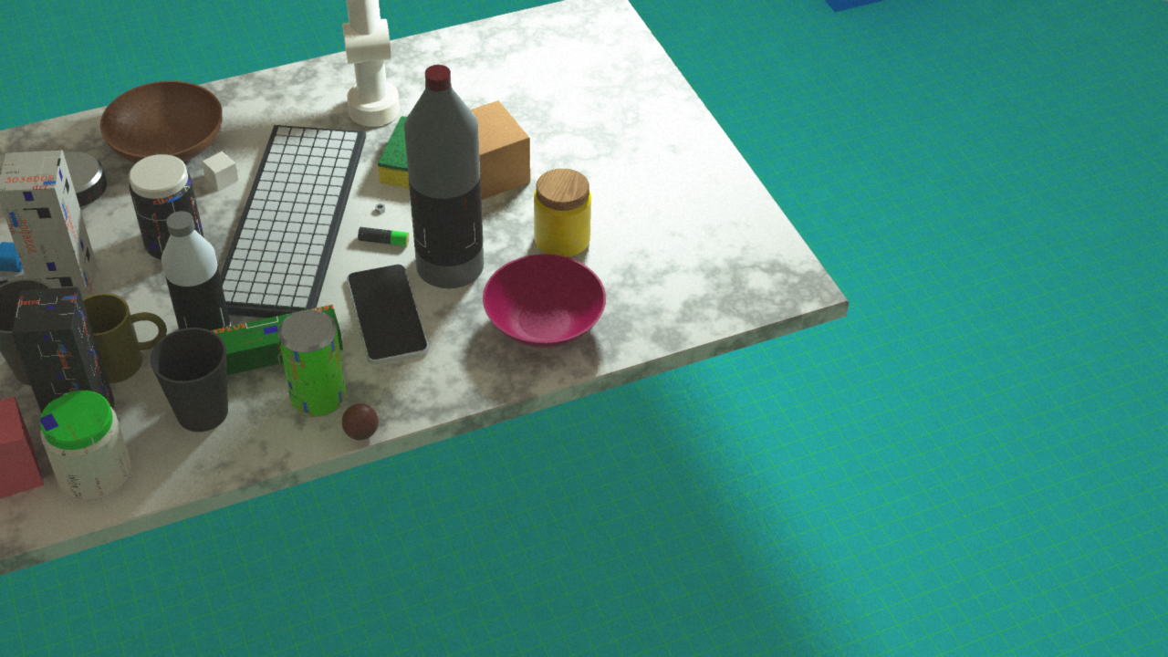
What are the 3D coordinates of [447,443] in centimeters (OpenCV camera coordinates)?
(-25.6, 21.7, 291.9)

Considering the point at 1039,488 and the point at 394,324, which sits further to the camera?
the point at 1039,488

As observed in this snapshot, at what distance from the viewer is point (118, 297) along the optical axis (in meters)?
1.852

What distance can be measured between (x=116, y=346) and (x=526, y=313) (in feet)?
1.630

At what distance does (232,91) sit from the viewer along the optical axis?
225.6cm

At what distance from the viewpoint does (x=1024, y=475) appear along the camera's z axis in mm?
2891

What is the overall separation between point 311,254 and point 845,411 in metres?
1.327

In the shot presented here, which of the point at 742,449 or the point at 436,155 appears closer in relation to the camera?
the point at 436,155

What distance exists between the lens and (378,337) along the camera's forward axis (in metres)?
1.921

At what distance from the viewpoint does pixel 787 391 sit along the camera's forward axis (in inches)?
119.02

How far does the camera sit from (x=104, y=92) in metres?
3.611

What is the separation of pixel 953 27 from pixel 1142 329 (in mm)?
1037

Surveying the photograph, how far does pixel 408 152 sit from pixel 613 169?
389 millimetres

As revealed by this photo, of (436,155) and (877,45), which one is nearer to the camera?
(436,155)

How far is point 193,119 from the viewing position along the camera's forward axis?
7.210ft

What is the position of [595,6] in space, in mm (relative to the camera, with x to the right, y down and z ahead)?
(18, -499, 2413)

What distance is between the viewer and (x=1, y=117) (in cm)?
354.4

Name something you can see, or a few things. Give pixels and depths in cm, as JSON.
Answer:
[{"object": "can", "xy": [312, 362], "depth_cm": 176.9}, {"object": "plug", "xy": [9, 257], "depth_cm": 198.2}]
